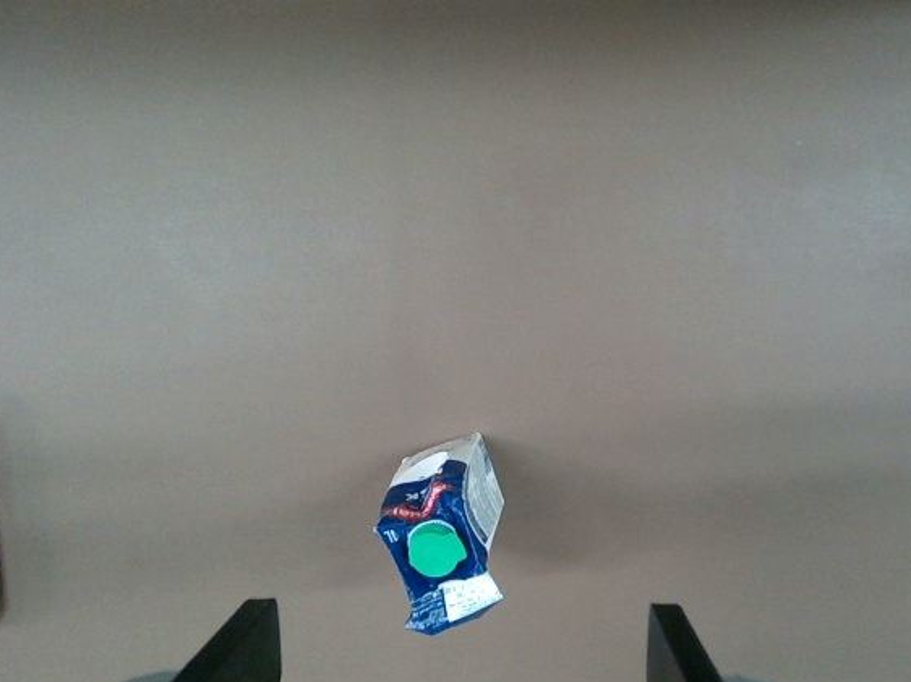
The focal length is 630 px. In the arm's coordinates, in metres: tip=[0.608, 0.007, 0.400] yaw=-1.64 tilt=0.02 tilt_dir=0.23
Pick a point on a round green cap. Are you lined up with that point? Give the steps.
Round green cap: at (436, 551)
Going straight down, the gripper lands at: (497, 413)
Offset right in the picture ≈ -0.034 m
Offset up in the picture ≈ -0.057 m
Picture right, in the arm's axes = (cos(yaw), sin(yaw)) = (cos(-1.64), sin(-1.64)) = (-0.069, -0.998)
Picture up, in the arm's axes = (-sin(yaw), cos(yaw)) = (0.998, -0.069)
Move = offset right × picture right + offset up × picture up = -0.034 × (-0.069, -0.998) + (-0.057) × (0.998, -0.069) = (-0.055, 0.038) m
New position = tip + move = (0.608, 0.007) + (-0.055, 0.038) = (0.553, 0.045) m
Distance to move = √((-0.055)² + 0.038²) = 0.067 m
Lined up (within 0.02 m)? 0.067 ≥ 0.02, so no
